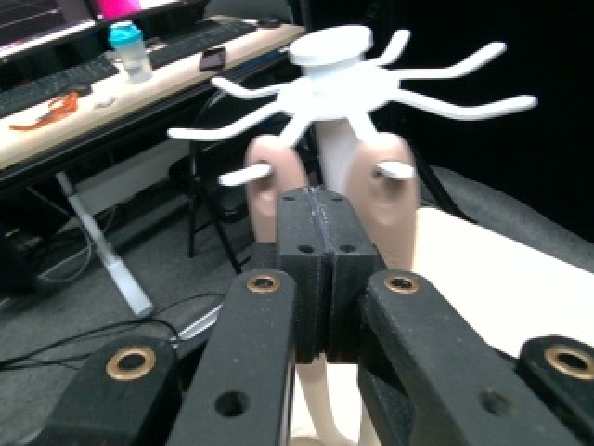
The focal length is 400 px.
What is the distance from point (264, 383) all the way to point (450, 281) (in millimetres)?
589

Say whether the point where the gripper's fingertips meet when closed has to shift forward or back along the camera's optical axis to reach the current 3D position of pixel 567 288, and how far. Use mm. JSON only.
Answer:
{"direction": "forward", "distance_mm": 444}

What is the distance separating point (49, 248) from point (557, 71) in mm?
2073

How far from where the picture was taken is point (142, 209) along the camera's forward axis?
1.973m

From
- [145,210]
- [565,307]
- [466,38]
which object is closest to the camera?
[565,307]

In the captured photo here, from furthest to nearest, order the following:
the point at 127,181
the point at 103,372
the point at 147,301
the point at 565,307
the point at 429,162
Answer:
the point at 429,162, the point at 127,181, the point at 147,301, the point at 565,307, the point at 103,372

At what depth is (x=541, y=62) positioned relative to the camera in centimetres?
115.0

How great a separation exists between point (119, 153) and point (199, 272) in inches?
22.64

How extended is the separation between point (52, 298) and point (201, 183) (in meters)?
0.933

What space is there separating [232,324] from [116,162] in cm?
170.2

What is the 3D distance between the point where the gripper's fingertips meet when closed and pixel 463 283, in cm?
53.3

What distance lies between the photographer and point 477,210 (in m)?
1.555

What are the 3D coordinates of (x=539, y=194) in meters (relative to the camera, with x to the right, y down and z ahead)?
(0.810, -0.096, 1.374)

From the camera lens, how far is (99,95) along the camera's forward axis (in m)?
1.107

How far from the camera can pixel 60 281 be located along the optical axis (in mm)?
1643

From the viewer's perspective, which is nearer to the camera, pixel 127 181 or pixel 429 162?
pixel 127 181

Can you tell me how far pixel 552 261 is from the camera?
1.960 ft

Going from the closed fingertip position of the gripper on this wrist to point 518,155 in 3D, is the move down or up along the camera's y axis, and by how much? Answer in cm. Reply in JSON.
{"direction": "up", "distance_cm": 23.2}

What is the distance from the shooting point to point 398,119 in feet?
5.253

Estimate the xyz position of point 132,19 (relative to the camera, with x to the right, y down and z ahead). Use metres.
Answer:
(-0.590, -0.730, 1.408)

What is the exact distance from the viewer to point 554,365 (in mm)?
58

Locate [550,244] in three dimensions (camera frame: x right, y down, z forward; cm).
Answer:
(84.0, 7.1, 136.5)

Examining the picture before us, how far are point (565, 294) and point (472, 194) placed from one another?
3.734 ft

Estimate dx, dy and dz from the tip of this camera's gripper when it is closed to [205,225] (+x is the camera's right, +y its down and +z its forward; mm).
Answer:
(-405, 6, 1617)

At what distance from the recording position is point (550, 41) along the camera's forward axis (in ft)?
3.614

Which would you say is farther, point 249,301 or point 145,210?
point 145,210

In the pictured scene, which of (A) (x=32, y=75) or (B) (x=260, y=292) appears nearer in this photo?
(B) (x=260, y=292)
